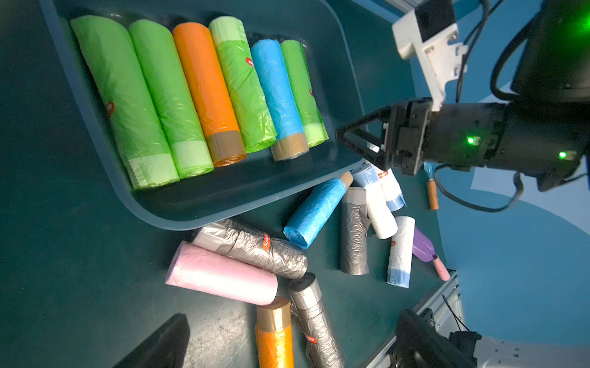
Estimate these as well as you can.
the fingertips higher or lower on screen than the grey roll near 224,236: Lower
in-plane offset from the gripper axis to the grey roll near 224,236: Left by 7.4 cm, then down by 5.3 cm
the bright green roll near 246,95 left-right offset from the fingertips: Left by 5.4 cm
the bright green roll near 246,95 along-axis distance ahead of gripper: 21.3 cm
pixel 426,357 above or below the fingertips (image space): Below
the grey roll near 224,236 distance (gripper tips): 15.4 cm
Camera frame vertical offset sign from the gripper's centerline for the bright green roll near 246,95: Up
